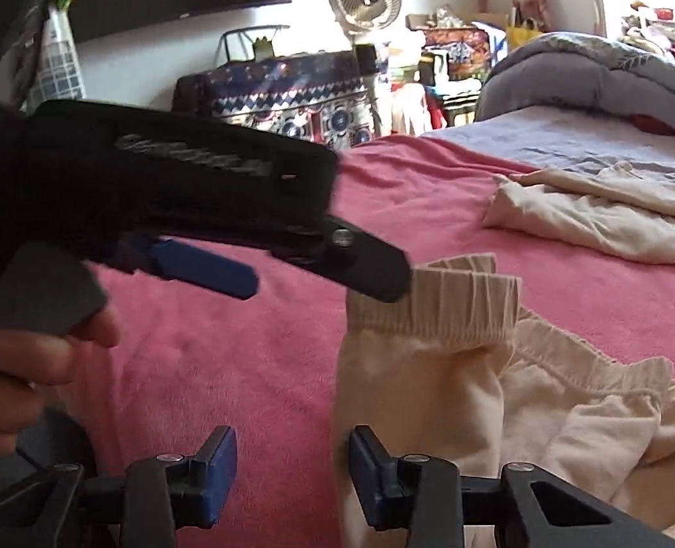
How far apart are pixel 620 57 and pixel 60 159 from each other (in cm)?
117.5

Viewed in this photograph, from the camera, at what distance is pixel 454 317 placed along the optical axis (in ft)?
0.572

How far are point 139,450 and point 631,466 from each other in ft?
0.804

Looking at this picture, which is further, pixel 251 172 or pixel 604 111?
pixel 604 111

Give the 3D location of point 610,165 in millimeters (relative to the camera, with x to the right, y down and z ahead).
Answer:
(410, -171, 625)

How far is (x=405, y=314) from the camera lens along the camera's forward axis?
0.179 meters

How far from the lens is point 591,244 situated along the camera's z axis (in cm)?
38.8

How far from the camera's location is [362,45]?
1583 millimetres

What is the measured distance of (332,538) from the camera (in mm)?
178

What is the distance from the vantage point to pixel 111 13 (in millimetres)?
1212

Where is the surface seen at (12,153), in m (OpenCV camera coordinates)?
(-0.080, -0.033, 0.097)

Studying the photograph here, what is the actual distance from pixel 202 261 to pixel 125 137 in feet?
0.363

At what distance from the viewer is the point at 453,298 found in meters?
0.175

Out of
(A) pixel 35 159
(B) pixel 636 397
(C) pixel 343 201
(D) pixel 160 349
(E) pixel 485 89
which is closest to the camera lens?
(A) pixel 35 159

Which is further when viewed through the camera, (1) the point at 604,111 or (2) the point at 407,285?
(1) the point at 604,111

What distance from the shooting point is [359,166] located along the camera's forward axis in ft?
1.996

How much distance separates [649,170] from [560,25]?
208.2 cm

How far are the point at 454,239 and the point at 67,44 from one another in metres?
1.191

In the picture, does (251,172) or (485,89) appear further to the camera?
(485,89)

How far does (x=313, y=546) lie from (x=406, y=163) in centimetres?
53.5

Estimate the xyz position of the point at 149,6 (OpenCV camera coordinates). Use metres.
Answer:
(-0.576, -0.884, 1.289)

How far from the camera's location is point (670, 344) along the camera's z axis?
0.267 m

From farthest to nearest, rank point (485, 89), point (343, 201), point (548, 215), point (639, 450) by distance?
point (485, 89)
point (343, 201)
point (548, 215)
point (639, 450)
